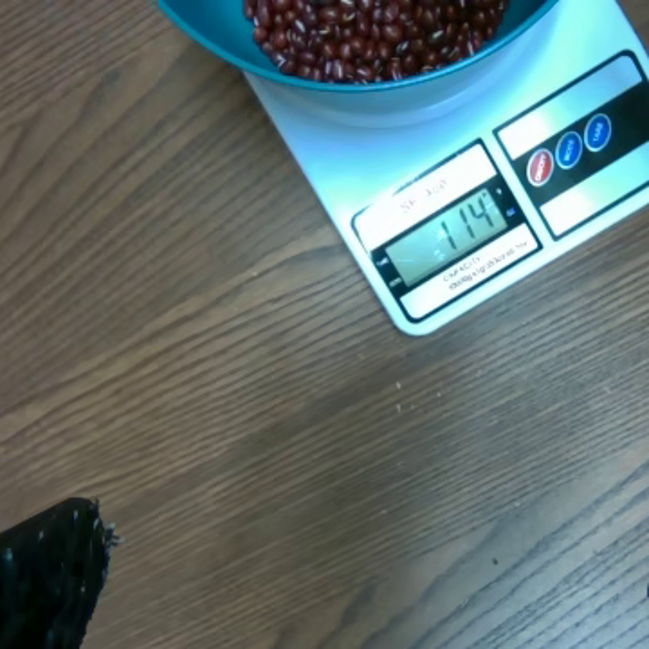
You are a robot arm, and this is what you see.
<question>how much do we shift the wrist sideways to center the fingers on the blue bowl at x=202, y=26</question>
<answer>left 6.3 centimeters</answer>
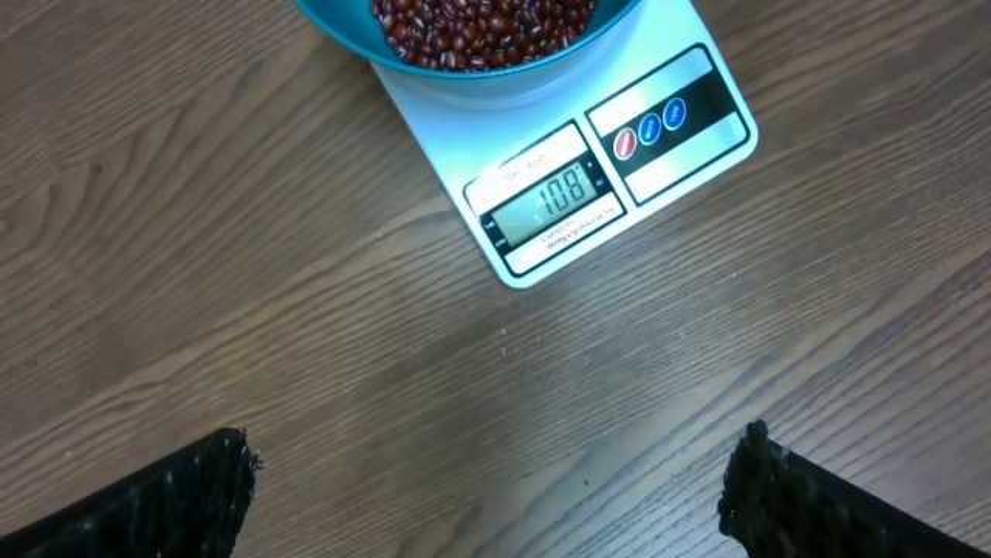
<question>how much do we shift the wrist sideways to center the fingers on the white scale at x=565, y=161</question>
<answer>right 3.5 centimeters</answer>
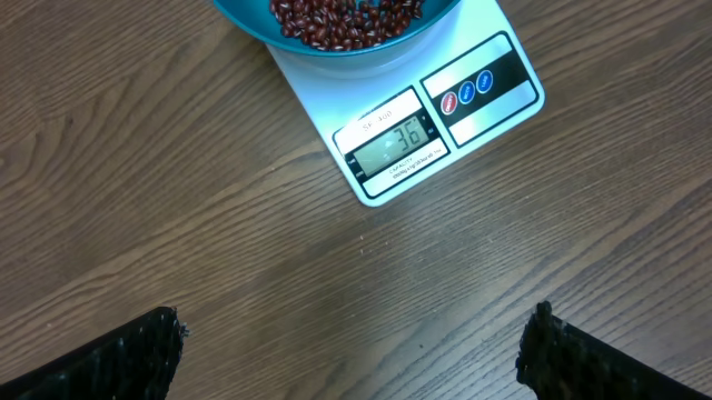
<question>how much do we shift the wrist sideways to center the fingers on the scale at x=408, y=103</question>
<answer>right 3.6 centimeters</answer>
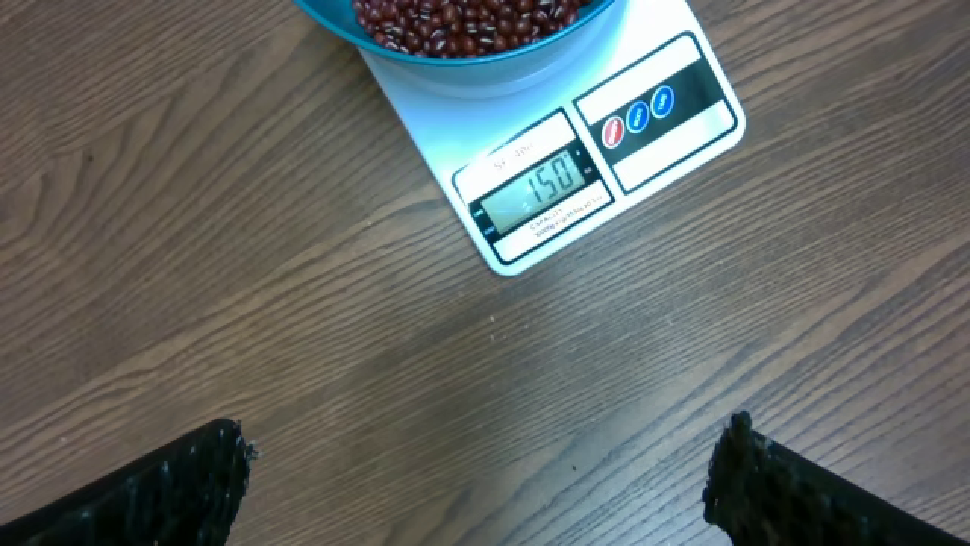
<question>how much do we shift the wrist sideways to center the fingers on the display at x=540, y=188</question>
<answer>right 2.8 centimeters</answer>
